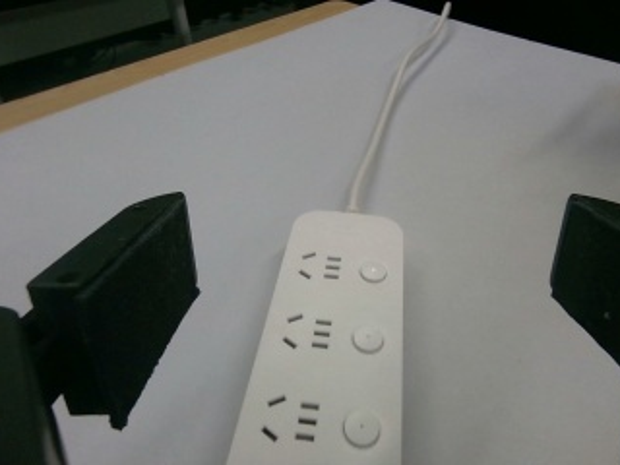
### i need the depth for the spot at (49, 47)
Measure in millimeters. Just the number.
1462

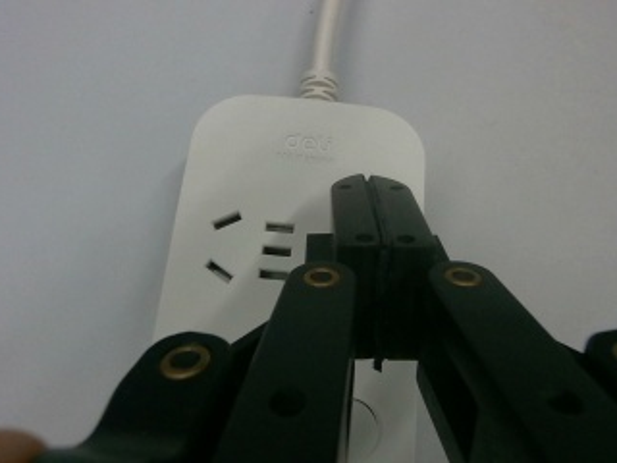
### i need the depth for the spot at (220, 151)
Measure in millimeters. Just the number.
122

